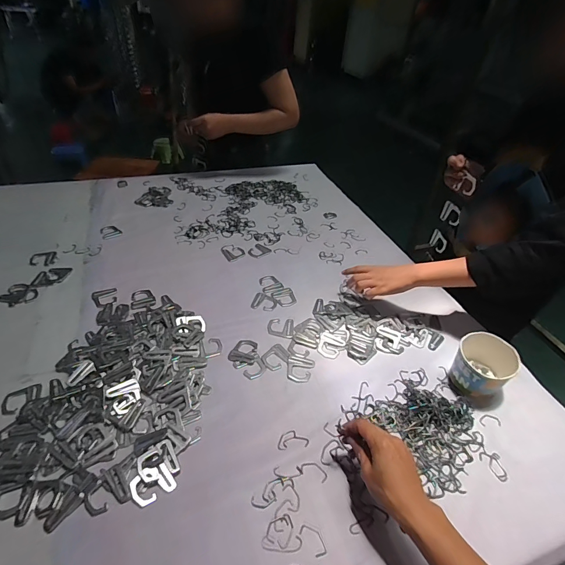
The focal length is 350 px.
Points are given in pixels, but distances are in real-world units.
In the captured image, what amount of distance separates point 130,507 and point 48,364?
292mm

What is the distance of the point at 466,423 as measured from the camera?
1.873ft

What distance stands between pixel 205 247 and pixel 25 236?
0.453 meters

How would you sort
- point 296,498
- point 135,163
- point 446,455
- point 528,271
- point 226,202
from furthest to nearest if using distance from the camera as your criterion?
1. point 135,163
2. point 226,202
3. point 528,271
4. point 446,455
5. point 296,498

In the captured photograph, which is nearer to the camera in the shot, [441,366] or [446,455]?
[446,455]

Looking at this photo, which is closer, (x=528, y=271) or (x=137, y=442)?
(x=137, y=442)

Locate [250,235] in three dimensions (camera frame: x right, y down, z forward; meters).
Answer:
(-0.086, -0.129, 0.964)

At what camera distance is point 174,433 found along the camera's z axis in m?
0.518

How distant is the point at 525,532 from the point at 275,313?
50.9cm

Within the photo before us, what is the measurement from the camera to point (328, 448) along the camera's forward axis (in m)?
0.526

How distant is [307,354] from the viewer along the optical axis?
2.170ft

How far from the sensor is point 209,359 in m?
0.631

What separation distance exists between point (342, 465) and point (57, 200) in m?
1.045

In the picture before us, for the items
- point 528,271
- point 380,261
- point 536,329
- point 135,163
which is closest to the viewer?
point 528,271

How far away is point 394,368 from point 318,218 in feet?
1.808

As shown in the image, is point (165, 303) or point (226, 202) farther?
point (226, 202)

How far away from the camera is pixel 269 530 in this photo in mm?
443

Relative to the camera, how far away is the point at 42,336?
25.57 inches

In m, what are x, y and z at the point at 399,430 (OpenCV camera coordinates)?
(0.183, 0.231, 0.552)

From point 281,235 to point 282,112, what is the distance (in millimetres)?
457

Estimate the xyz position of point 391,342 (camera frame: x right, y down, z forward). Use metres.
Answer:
(0.212, 0.118, 0.694)

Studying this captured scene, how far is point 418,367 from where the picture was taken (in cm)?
65.5

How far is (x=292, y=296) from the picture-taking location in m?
0.780
